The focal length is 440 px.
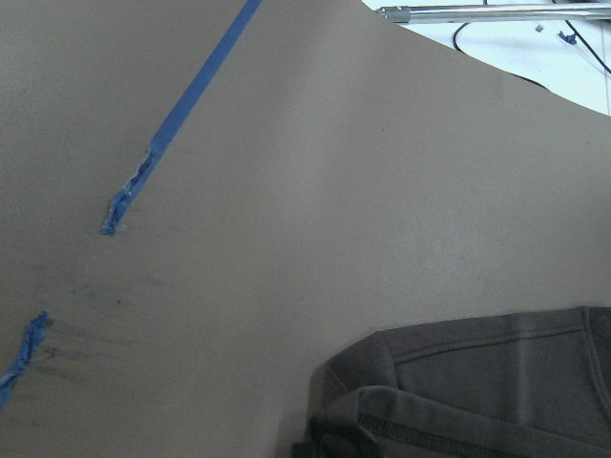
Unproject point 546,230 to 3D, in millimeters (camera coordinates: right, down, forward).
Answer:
(160, -1, 295)

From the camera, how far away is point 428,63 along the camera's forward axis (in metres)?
0.346

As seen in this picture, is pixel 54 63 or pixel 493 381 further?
pixel 54 63

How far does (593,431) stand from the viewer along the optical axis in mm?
234

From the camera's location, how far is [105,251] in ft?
0.716

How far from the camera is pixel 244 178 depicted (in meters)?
0.257

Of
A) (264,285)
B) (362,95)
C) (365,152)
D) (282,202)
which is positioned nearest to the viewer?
(264,285)

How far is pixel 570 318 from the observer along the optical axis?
0.871 ft

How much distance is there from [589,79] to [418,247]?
491 mm

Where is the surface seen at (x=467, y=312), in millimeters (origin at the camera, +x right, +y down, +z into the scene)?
(91, 46, 252)

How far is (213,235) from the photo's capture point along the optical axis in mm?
236

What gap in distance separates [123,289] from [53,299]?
0.030 meters

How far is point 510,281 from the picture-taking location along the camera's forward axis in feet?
0.882

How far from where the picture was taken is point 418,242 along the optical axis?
26.5cm

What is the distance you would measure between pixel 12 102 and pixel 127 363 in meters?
0.160

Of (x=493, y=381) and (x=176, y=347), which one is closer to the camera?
(x=176, y=347)

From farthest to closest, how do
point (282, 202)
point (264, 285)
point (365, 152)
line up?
1. point (365, 152)
2. point (282, 202)
3. point (264, 285)

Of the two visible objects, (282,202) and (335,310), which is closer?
(335,310)

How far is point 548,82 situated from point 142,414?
590 mm

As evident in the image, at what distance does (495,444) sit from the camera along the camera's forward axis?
0.713 ft

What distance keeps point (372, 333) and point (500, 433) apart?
0.079 metres

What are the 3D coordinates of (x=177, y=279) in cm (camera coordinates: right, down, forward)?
(-6.4, 2.4, 22.0)

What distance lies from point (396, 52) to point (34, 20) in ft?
0.814
